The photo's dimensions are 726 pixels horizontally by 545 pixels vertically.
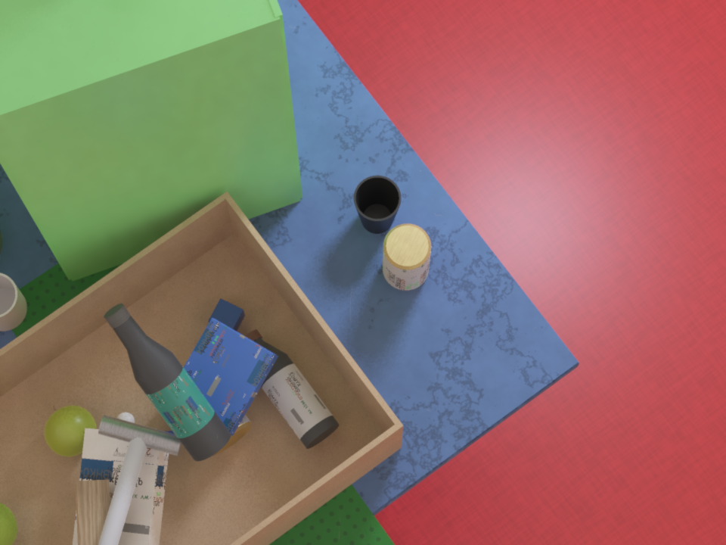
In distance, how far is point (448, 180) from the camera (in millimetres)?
3439

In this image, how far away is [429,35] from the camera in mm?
3510

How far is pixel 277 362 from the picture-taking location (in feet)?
8.796

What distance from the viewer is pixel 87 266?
272.8 centimetres

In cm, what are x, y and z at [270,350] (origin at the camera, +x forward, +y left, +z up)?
(269.4, 12.9, -10.8)

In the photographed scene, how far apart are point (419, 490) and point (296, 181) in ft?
2.609

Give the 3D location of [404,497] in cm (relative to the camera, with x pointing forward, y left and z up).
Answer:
(329.4, -7.1, -38.2)

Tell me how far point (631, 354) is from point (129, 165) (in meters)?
1.244

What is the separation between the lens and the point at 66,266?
2697 millimetres

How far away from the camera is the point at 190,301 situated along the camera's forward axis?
9.056ft

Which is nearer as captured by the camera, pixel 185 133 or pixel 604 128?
pixel 185 133

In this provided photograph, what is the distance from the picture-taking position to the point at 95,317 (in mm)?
2699

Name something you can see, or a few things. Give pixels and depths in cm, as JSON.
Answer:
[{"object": "box", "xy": [228, 371], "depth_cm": 262.2}, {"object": "bottle", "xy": [170, 388], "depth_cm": 251.0}]

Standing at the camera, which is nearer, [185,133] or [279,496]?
[185,133]

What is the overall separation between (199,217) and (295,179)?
16.0cm

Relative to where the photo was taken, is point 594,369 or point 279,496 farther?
point 594,369

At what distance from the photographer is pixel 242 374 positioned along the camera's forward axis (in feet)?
8.591

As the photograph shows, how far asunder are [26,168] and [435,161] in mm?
1276
